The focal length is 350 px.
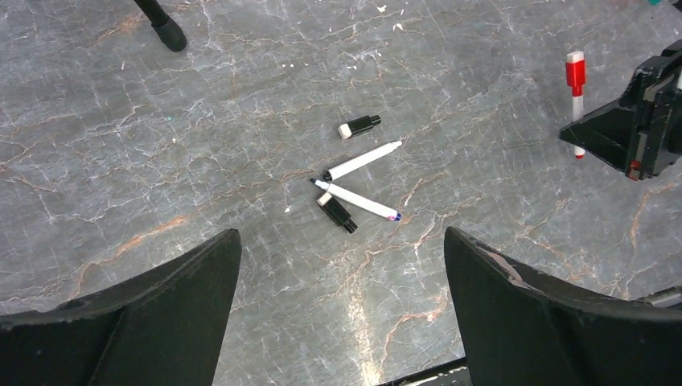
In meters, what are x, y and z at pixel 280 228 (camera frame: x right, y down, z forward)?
(-0.055, 0.029, 0.289)

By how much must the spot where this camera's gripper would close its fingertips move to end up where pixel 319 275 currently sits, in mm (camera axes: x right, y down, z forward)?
(-21, 50, 143)

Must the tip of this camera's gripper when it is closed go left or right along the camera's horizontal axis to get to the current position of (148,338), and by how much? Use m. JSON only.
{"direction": "left", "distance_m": 0.043}

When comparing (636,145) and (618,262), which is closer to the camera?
(636,145)

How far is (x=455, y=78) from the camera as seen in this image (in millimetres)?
363

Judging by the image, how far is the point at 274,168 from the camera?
0.969ft

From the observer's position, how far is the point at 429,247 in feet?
1.064

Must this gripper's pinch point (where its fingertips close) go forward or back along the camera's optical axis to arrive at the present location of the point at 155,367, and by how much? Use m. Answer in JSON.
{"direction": "back", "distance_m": 0.068}

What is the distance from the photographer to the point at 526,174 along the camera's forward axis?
1.211 feet

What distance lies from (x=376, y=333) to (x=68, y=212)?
25.5 centimetres

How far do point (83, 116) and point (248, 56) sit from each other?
13.7 cm

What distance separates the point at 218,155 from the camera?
28.4 cm

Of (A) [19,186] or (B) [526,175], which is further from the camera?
(B) [526,175]

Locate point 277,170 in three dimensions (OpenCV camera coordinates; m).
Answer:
(-0.059, -0.020, 0.296)

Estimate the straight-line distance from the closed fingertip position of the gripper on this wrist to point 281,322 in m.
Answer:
0.162

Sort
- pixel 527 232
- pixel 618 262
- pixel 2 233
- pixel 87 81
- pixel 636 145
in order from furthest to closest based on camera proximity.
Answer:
pixel 618 262
pixel 527 232
pixel 636 145
pixel 87 81
pixel 2 233

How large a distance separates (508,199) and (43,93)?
0.414 meters

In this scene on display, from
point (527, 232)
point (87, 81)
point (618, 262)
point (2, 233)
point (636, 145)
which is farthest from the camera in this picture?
point (618, 262)

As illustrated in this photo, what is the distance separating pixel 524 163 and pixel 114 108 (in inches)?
15.23

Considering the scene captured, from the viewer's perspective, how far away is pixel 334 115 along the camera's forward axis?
0.318 metres

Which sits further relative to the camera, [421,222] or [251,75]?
[421,222]

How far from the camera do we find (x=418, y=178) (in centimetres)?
33.2

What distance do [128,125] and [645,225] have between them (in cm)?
55.0

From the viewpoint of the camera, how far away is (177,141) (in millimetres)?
277

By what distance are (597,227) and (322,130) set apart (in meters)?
0.326

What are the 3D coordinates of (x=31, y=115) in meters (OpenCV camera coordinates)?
(-0.230, -0.058, 0.252)

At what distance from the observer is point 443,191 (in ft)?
1.107
